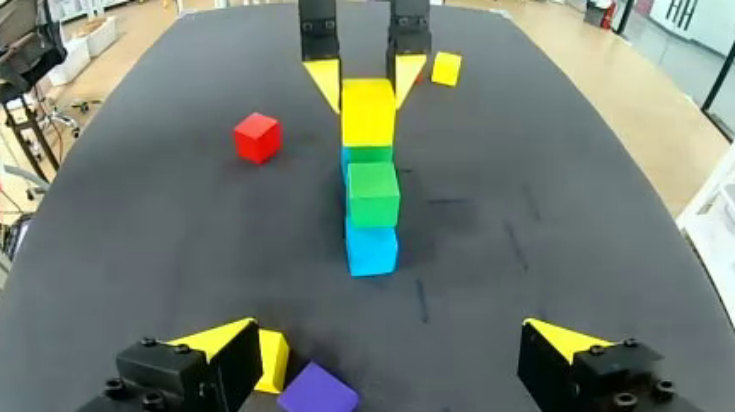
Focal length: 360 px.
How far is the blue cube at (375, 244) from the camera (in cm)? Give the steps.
True span ≈ 3.2 cm
Edge pixels: (346, 247), (397, 243)
Span in pixels = sqrt((397 - 346)^2 + (247 - 243)^2) = 51 px
Distance from the camera = focal length * true span / span in pixels = 360 * 3.2 / 51 = 22.6 cm
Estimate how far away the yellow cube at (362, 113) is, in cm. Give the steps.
True span ≈ 3.1 cm
Edge pixels: (341, 113), (394, 113)
Span in pixels = 394 - 341 = 53 px
Distance from the camera = focal length * true span / span in pixels = 360 * 3.1 / 53 = 21.1 cm
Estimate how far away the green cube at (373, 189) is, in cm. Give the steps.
True span ≈ 4.0 cm
Edge pixels: (373, 164), (373, 227)
Span in pixels = 227 - 164 = 63 px
Distance from the camera = focal length * true span / span in pixels = 360 * 4.0 / 63 = 22.9 cm
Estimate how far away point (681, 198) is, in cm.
152.9
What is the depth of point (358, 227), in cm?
22.4
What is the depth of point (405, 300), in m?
0.232
